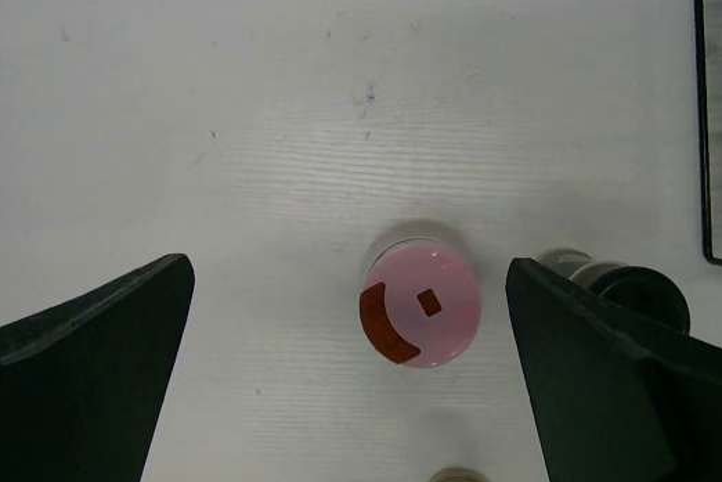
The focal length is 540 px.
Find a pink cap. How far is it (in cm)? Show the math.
Location: (419, 299)
Endpoints: (400, 244), (440, 365)
Size in the image = sqrt((440 - 400)^2 + (365 - 244)^2) = 127 px
True size ≈ 4.8 cm
Distance = focal length * true size / size in the image = 540 * 4.8 / 127 = 20.4 cm
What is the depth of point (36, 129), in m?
0.326
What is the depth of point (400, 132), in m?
0.309
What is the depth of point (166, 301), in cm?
13.3
